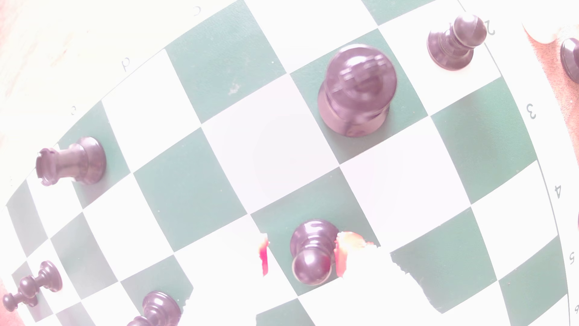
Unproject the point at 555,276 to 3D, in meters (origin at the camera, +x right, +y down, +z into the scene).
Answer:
(0.118, 0.050, 0.127)

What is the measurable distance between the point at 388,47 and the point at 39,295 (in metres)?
0.231

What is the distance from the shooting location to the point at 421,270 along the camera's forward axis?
0.433 ft

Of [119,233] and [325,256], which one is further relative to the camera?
[119,233]

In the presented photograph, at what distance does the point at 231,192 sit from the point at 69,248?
0.097m

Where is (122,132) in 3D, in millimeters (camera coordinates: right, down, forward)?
(-76, -16, 138)

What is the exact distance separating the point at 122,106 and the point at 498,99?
152 millimetres

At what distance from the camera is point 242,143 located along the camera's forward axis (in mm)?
134

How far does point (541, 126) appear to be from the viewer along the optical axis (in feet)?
0.401

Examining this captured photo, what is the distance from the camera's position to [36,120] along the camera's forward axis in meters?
0.144

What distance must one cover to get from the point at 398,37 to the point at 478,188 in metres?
0.064

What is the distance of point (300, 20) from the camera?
0.128 metres

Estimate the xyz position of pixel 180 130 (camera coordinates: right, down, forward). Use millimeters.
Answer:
(-47, -15, 136)

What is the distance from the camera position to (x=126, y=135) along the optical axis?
0.453 ft

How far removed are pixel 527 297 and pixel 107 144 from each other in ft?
0.651

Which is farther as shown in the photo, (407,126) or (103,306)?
(103,306)

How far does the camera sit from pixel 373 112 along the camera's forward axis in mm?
82

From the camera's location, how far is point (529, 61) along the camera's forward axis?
12.0 cm

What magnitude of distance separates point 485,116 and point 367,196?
0.183 feet

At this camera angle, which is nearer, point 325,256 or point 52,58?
point 325,256

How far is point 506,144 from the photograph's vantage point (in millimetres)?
125
